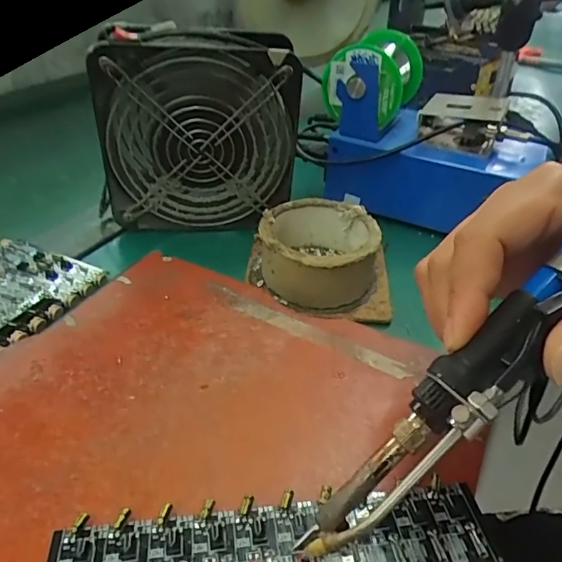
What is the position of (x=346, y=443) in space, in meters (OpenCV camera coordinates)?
(0.030, 0.075, 0.223)

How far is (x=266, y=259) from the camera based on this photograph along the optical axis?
1.144 feet

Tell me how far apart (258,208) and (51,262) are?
168 mm

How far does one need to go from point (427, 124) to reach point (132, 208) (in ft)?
0.885

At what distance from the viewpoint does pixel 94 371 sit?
249 mm

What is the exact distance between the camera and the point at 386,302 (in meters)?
0.358

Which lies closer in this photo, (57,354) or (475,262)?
(475,262)

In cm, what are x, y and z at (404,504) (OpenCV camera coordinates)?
(5.0, 9.1, 19.7)

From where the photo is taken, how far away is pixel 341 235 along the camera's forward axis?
1.298ft

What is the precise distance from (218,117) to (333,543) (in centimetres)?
29.4

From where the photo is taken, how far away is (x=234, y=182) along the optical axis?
0.398 m

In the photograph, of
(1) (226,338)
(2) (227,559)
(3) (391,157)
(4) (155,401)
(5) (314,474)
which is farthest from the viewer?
(3) (391,157)

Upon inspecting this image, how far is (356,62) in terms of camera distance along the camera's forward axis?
39.9 cm

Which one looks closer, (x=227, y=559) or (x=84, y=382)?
(x=227, y=559)

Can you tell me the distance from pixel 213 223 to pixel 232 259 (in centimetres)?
4.4

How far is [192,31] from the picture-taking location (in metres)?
0.354

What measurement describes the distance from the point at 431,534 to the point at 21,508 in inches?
6.33

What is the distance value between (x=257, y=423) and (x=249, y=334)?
0.061 m

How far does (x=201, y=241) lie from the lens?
43.6 cm

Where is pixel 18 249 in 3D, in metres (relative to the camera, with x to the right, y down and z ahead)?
(-0.200, -0.024, 0.370)

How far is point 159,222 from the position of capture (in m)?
0.414

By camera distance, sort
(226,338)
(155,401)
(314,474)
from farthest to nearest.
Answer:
1. (226,338)
2. (155,401)
3. (314,474)

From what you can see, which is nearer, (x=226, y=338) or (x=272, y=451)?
(x=272, y=451)
